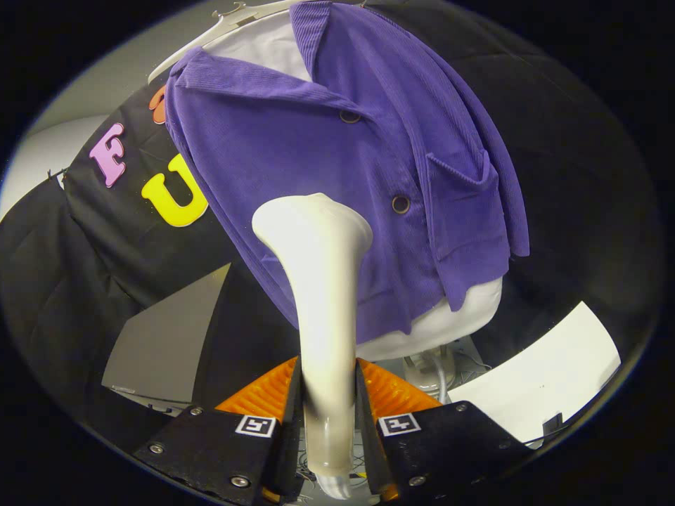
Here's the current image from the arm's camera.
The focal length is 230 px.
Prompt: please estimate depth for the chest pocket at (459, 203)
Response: It's 23.4cm away.

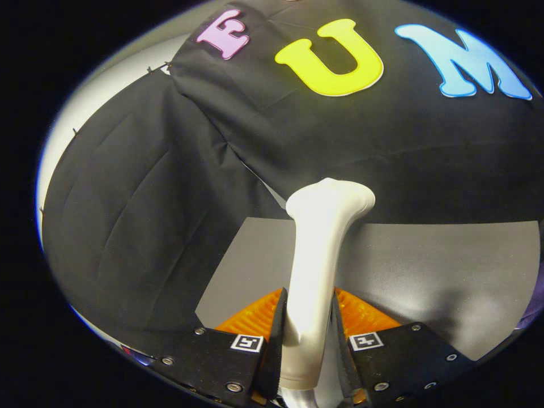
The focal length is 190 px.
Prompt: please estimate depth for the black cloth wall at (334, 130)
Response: It's 53.8cm away.

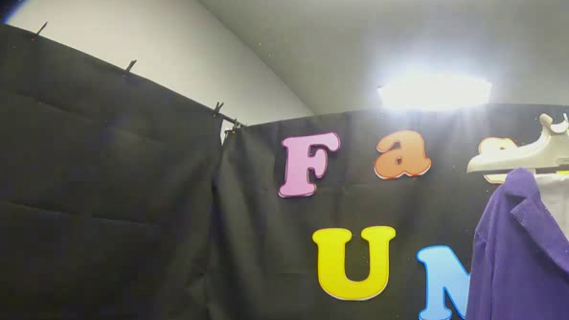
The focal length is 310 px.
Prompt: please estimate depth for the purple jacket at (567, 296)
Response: It's 29.3cm away.

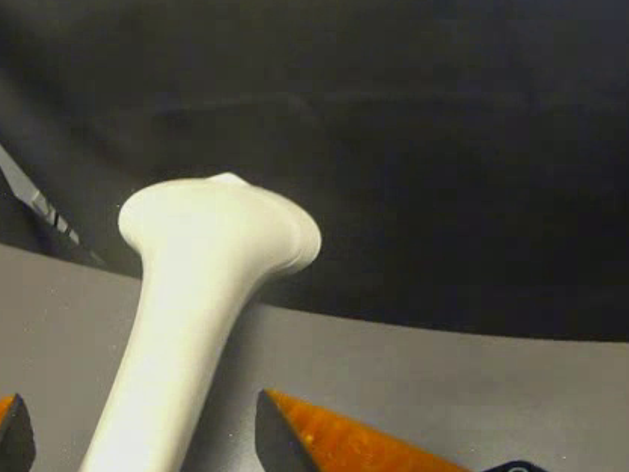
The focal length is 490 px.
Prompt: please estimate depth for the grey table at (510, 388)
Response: It's 20.3cm away.

